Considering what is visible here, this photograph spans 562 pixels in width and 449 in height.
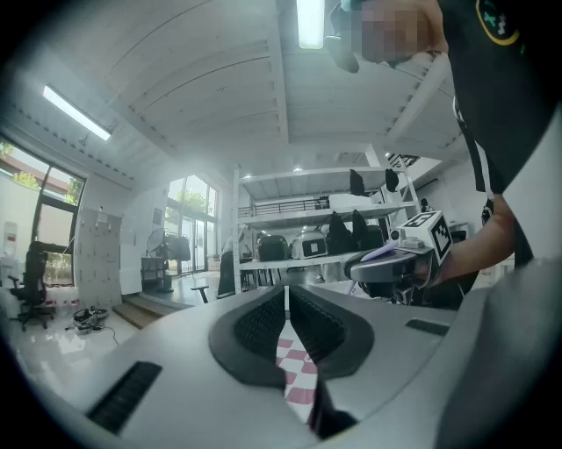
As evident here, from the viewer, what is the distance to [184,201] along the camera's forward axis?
4.513 m

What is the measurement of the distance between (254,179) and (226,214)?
5.584 meters

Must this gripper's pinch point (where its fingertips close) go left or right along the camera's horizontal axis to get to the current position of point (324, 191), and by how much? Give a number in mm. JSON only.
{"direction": "right", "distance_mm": 577}

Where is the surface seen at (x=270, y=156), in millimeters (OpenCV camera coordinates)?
(-230, -1192, 2164)

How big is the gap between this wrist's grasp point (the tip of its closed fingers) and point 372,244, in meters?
1.448

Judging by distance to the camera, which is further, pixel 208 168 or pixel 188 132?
pixel 208 168

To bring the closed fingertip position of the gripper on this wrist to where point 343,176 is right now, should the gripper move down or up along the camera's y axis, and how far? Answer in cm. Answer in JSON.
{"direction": "up", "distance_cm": 59.0}

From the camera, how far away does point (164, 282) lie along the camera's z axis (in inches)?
91.09

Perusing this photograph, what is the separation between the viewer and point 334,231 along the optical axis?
1.120m

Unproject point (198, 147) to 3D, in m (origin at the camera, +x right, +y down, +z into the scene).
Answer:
(-1.505, -1.361, 1.918)

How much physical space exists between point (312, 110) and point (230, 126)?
4.032 feet

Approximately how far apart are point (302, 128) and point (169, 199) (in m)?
4.685

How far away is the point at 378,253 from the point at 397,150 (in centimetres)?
333.2

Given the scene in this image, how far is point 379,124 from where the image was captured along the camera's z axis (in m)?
1.683

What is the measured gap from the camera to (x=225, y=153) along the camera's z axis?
210.1cm

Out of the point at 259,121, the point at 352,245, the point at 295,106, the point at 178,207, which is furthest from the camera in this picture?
the point at 178,207

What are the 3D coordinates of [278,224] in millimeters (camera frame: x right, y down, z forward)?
(-50, 6, 1492)

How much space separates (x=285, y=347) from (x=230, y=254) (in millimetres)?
1415

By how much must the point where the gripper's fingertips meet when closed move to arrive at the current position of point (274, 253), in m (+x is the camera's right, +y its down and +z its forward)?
(-0.094, 0.227, 1.168)

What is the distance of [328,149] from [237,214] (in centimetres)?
191.4

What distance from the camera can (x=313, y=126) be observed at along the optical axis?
1840 millimetres

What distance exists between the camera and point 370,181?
1512mm

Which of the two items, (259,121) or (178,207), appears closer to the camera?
(259,121)

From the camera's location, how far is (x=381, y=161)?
69.18 inches

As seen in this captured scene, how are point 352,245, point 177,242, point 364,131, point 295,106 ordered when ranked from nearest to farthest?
point 352,245, point 295,106, point 364,131, point 177,242

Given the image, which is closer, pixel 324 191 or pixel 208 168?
pixel 324 191

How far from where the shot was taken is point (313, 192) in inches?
71.03
